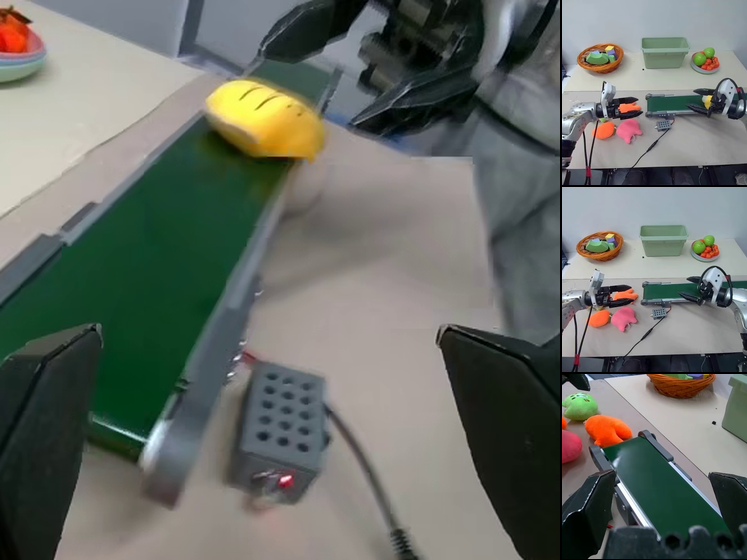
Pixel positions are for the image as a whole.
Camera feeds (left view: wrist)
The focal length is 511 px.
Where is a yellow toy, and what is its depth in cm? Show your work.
Position in the image: (263, 118)
Edges: (207, 98), (323, 146)
Size in the image = sqrt((323 - 207)**2 + (146 - 98)**2) = 126 px
Actual size ~ 8.4 cm
Distance from the camera = focal length * actual size / size in the image = 511 * 8.4 / 126 = 34.1 cm
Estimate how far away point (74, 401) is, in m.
0.087
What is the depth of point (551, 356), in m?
0.079
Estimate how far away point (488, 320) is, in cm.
41.2
